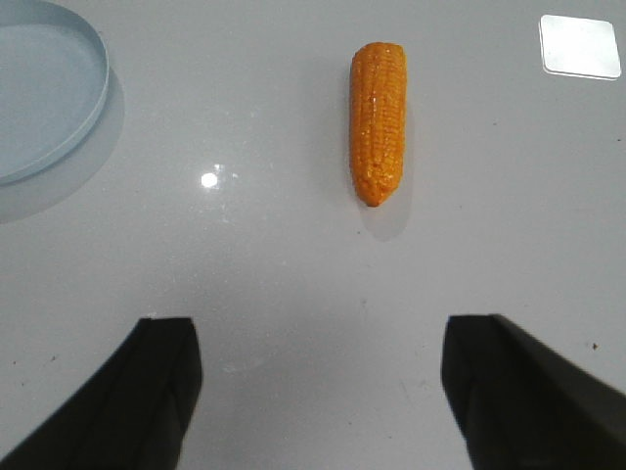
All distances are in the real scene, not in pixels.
Tell me the distance between the spot at pixel (372, 22) and the spot at pixel (598, 154). Round it. Reply in plain English.
Straight-line distance, the spot at pixel (372, 22) to the spot at pixel (598, 154): 0.22 m.
What's the range from the camera to the spot at pixel (120, 442)? Round it. Answer in a sentence.
Relative to the camera, the spot at pixel (120, 442) sits at a depth of 0.07 m.
Quick check: how far is the spot at pixel (336, 205) from the spot at pixel (214, 253)? Round it. Answer in a sentence.
The real-world distance between the spot at pixel (336, 205) and the spot at pixel (214, 253) is approximately 0.09 m.
I need to know which is nearer the camera, the spot at pixel (336, 39) or the spot at pixel (214, 253). Answer in a sentence.
Of the spot at pixel (336, 39) and the spot at pixel (214, 253), the lower depth value goes to the spot at pixel (214, 253).
Relative to the camera, is the spot at pixel (568, 274) farther off than the spot at pixel (372, 22)?
No.
Please tell me the depth of the spot at pixel (336, 205) as seen from the camera. Round it. Answer in a sentence.
The image puts the spot at pixel (336, 205) at a depth of 0.36 m.
